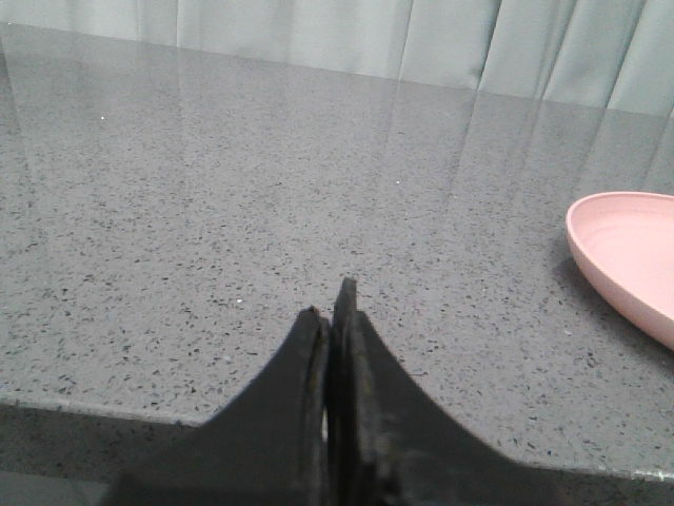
Query: Estimate the true distance between pixel column 472, row 251 and pixel column 286, row 229.
A) 25.9 cm
B) 7.4 cm
C) 11.2 cm
D) 17.0 cm
Result: C
Query: In this image, which is closer: pixel column 364, row 288 or pixel column 286, row 229?
A) pixel column 364, row 288
B) pixel column 286, row 229
Result: A
Query: I'm trying to tell which is farther from the camera, pixel column 513, row 239 or pixel column 288, row 401.
A) pixel column 288, row 401
B) pixel column 513, row 239
Result: B
